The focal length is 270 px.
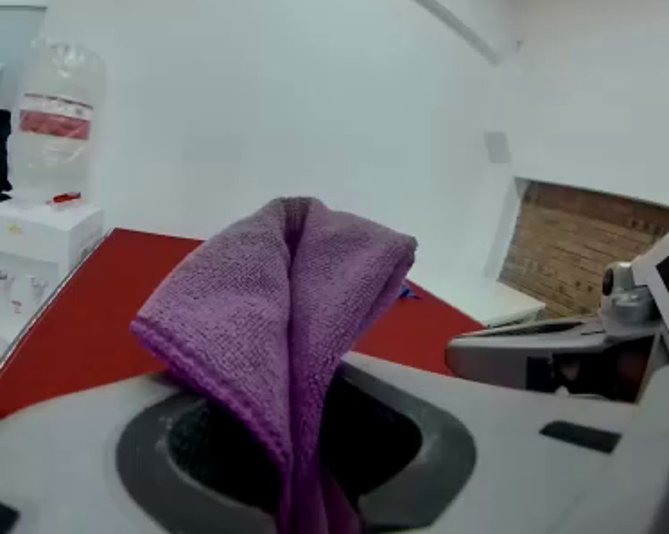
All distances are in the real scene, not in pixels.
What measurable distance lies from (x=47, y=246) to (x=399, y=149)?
142.1cm

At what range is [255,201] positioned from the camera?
1.013 m

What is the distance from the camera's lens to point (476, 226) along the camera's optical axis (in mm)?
1748

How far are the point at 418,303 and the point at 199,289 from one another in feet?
3.244

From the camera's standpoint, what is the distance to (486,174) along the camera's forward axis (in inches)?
65.30

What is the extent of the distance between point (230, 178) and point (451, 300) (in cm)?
103.2

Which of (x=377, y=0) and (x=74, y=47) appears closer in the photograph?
(x=74, y=47)

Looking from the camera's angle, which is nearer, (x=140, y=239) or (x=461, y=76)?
(x=140, y=239)

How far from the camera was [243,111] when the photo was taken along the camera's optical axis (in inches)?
33.51

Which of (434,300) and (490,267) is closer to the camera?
(434,300)

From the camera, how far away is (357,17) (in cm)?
89.4

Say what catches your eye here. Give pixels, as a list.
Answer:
- cloth [287, 335]

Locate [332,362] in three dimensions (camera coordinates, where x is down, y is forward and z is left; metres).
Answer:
(0.031, 0.088, 0.000)

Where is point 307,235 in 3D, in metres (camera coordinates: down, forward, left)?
(-0.013, 0.111, 0.011)

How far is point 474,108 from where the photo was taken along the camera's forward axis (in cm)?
140.6

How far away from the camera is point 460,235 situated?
67.20 inches

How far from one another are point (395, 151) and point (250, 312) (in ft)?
4.379

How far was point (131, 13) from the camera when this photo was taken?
510mm
